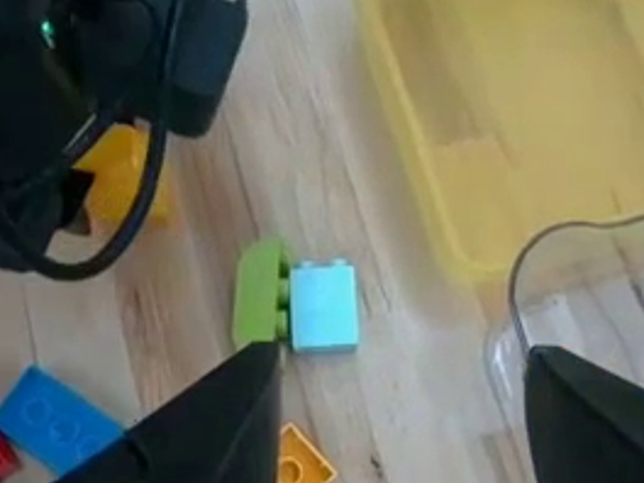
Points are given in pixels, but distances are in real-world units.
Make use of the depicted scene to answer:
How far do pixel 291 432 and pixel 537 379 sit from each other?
0.274 meters

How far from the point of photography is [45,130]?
0.234 metres

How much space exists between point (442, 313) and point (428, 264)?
0.086 ft

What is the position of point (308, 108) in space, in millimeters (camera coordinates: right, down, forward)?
(-7, -72, 431)

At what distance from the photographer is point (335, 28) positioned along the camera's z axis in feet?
1.460

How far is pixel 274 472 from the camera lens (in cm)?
9.8

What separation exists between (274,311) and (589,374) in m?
0.281

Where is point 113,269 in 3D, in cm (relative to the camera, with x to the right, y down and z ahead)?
(-10.6, 1.4, 40.4)

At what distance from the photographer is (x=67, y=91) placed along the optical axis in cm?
22.8

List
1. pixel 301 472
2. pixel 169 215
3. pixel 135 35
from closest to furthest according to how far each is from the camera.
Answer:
pixel 135 35
pixel 301 472
pixel 169 215

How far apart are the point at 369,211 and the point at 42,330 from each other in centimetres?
17.5

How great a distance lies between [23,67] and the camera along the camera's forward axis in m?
0.211

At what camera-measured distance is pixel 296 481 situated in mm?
352

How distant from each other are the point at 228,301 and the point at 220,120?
10.0 centimetres

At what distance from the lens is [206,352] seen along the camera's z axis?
39.2 cm

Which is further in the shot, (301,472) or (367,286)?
(367,286)

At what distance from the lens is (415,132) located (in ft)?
1.181

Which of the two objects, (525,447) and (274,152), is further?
(274,152)

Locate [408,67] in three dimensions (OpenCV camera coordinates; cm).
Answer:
(4.8, -9.6, 43.6)

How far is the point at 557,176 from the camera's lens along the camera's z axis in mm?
419

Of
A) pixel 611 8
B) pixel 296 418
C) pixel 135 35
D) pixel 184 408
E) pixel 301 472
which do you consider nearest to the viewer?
pixel 184 408

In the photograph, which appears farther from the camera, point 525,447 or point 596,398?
point 525,447

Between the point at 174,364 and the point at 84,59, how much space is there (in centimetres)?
16.0
